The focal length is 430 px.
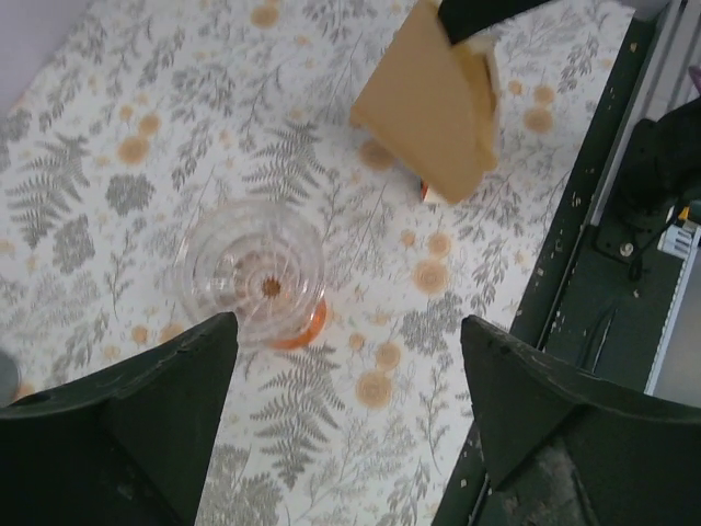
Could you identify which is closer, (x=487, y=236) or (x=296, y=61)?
(x=487, y=236)

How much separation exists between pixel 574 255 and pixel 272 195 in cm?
38.1

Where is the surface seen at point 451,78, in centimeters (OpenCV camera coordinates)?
(6.0, -11.3, 25.4)

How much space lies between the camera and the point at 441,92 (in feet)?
0.872

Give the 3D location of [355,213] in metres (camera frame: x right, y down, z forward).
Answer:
(0.004, -0.067, 0.529)

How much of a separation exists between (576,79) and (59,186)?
2.283ft

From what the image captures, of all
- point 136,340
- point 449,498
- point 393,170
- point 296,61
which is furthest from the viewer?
point 296,61

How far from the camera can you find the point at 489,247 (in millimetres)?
520

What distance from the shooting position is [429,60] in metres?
0.254

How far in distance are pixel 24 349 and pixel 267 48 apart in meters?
0.485

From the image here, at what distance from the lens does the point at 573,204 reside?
54.4 centimetres

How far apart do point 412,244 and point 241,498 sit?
1.118 ft

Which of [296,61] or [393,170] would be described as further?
[296,61]

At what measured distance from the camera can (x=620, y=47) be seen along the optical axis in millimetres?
590

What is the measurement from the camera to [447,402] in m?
0.477

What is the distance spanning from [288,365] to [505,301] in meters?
0.264

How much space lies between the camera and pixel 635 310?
0.499 m

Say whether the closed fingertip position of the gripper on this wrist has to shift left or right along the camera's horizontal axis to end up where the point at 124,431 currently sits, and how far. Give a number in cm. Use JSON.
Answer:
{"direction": "left", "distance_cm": 3.9}

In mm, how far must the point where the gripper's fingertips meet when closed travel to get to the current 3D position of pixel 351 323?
351

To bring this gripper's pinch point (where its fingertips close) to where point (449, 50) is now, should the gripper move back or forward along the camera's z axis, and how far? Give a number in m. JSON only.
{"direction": "forward", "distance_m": 0.097}

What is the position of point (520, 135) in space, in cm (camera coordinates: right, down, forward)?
(22.1, -17.2, 55.6)

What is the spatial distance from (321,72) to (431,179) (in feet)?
1.065

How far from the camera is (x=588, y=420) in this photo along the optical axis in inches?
2.66

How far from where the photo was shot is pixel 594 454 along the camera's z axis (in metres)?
0.066

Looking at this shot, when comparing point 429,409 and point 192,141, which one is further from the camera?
point 192,141

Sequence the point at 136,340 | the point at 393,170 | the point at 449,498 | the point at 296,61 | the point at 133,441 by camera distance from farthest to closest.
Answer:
1. the point at 296,61
2. the point at 393,170
3. the point at 136,340
4. the point at 449,498
5. the point at 133,441

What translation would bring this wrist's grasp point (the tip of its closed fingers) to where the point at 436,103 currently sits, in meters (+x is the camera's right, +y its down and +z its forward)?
(0.057, -0.125, 0.126)
